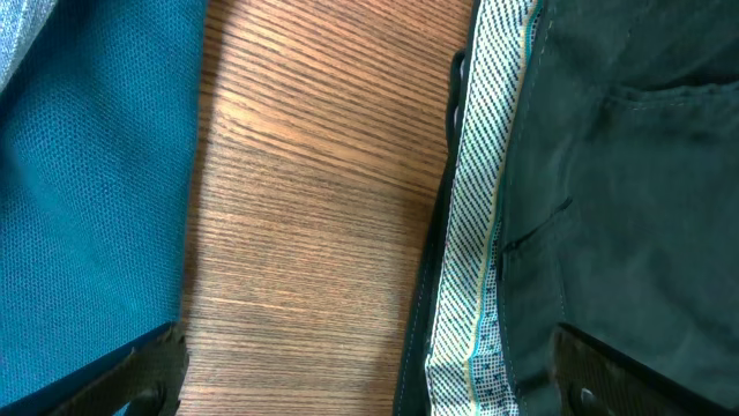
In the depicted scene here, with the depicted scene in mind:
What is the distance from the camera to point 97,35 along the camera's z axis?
9.5 centimetres

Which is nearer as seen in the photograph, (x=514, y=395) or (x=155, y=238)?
(x=155, y=238)

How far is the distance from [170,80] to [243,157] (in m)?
0.032

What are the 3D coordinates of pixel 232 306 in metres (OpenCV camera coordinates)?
(-0.051, 0.036, 0.137)

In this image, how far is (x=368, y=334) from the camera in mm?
155

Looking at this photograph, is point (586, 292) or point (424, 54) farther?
point (586, 292)

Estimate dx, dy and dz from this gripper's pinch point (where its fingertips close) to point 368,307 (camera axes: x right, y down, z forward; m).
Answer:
(0.000, 0.007, 0.057)

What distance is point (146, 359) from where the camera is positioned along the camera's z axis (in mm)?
78

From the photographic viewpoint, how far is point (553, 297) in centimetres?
17.4

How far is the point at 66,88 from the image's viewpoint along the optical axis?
9.5 cm

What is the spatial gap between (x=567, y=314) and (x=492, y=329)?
0.177 feet

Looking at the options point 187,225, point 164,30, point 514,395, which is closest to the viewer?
point 164,30

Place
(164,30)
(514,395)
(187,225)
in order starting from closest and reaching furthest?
(164,30)
(187,225)
(514,395)

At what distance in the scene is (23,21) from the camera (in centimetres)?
7.8

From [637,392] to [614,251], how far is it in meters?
0.142

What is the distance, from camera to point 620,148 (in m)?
0.173

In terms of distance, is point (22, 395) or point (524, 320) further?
point (524, 320)

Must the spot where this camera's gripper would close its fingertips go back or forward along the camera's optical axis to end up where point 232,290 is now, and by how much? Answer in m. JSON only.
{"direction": "forward", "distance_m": 0.041}

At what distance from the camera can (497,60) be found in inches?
5.07

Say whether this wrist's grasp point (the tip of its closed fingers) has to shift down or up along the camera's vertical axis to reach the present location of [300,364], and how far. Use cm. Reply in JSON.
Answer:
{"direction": "down", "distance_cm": 2.8}

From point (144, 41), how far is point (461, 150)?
0.331 feet

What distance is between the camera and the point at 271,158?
0.131m

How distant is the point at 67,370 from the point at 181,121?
0.289ft

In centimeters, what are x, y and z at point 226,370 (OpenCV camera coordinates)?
(-5.4, 6.1, 14.1)

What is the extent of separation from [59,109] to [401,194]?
107 millimetres

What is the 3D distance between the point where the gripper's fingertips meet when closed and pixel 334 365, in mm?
67

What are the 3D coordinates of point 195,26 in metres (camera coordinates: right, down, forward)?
(-0.049, -0.051, 0.104)
